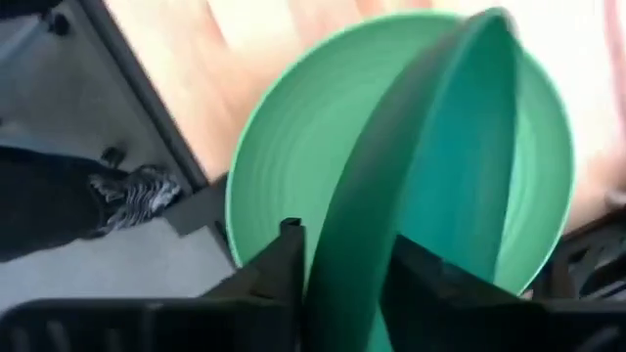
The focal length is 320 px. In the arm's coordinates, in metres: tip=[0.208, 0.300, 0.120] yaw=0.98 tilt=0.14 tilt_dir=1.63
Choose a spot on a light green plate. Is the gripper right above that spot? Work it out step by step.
Light green plate: at (284, 147)
Spot straight below the gripper: (342, 231)
Error right in the image ≈ -0.017 m
Error up in the image ≈ 0.008 m
Image right, in the arm's axes = (cos(yaw), sin(yaw)) = (cos(0.98), sin(0.98)) = (0.557, 0.830)
Image up, in the arm's axes = (-sin(yaw), cos(yaw)) = (-0.830, 0.557)
Move = error right × image right + error up × image up = -0.017 × (0.557, 0.830) + 0.008 × (-0.830, 0.557) = (-0.016, -0.010) m
New position = tip + move = (0.208, 0.300) + (-0.016, -0.010) = (0.192, 0.290) m
Length of the move = √((-0.016)² + (-0.010)²) = 0.019 m
Lined up (within 0.02 m)? 0.019 < 0.02, so yes
